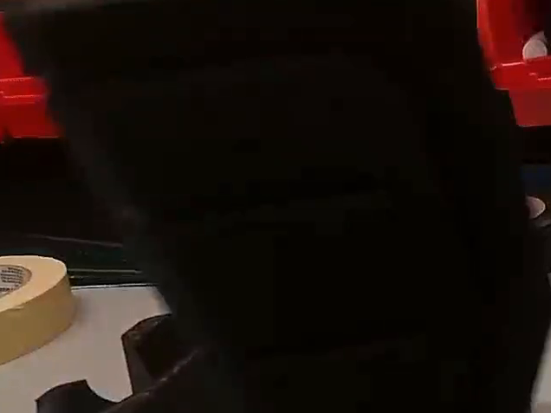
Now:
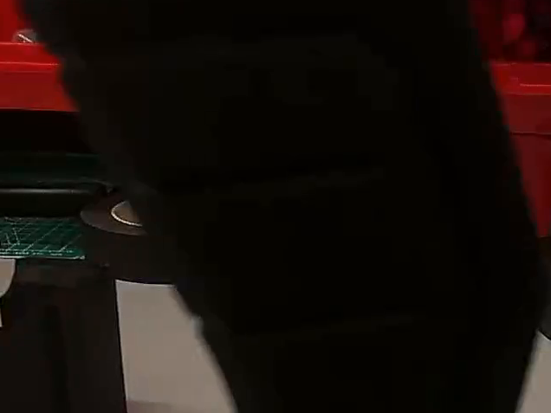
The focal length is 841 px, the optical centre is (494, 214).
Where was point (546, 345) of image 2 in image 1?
out of view
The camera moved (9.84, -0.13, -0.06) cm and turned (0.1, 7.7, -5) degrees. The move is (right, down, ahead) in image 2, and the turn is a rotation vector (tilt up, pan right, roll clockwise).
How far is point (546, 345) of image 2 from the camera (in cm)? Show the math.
In image 1: out of view, so can't triangulate
Depth: about 37.1 cm
